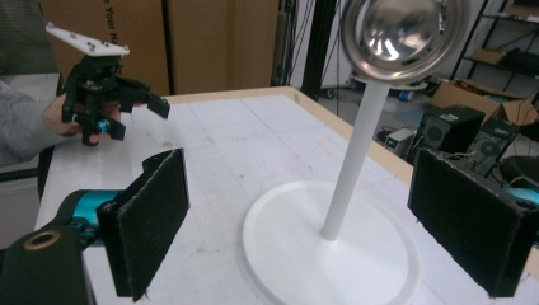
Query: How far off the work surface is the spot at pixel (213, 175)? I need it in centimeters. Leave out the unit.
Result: 0
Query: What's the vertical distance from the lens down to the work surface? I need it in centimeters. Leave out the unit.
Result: 26
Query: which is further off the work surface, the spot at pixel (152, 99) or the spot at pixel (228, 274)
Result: spot at pixel (152, 99)
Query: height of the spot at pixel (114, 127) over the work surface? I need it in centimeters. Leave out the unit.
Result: 9
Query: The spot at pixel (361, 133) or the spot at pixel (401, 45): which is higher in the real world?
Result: spot at pixel (401, 45)
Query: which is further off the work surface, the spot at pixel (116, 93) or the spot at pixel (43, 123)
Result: spot at pixel (116, 93)
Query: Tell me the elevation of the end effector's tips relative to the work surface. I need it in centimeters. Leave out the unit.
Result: 20
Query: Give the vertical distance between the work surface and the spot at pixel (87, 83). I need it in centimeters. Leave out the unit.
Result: 12
